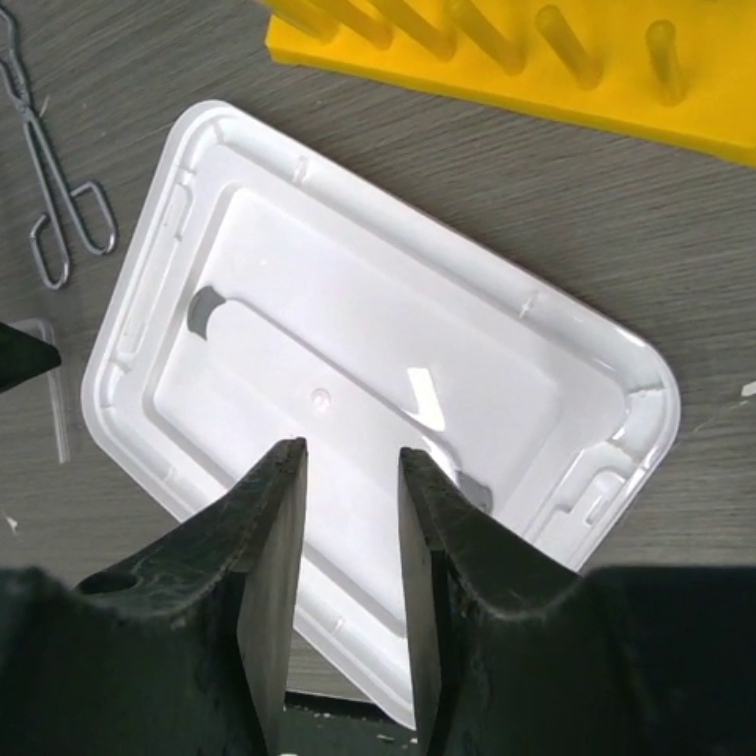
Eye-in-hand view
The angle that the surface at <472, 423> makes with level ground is 0°.
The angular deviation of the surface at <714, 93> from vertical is 88°.
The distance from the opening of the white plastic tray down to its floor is 1.2 centimeters.
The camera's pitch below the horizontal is 61°.
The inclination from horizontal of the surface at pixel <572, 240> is 0°.
